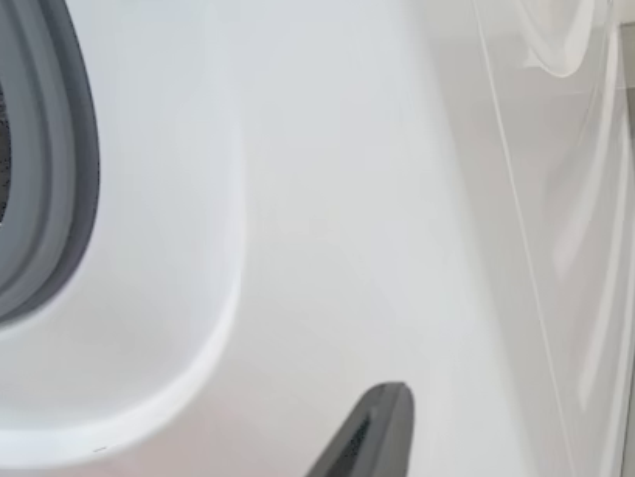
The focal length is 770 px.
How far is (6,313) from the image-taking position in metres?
0.413

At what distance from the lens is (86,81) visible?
12.29 inches

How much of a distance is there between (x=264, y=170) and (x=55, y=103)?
0.293 ft

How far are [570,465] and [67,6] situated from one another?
0.975ft

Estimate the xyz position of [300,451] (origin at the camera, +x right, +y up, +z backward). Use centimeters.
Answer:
(-0.8, -9.9, -36.6)

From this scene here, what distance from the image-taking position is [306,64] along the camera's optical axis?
0.245 m

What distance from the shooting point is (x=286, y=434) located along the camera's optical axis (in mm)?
362

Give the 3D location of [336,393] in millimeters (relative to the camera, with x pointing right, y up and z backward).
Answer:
(8, -66, -332)

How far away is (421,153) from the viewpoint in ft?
0.806

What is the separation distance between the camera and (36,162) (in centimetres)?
33.9

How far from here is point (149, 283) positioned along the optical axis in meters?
0.362

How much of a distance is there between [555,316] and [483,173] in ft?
0.383

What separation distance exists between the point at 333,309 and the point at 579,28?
250 millimetres

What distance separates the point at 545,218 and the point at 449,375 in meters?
0.090

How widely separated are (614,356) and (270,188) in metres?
0.346

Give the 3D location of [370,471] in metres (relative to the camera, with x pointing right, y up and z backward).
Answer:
(0.006, -0.026, -0.085)

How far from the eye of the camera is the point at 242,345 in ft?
1.097

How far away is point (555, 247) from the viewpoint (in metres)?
0.352
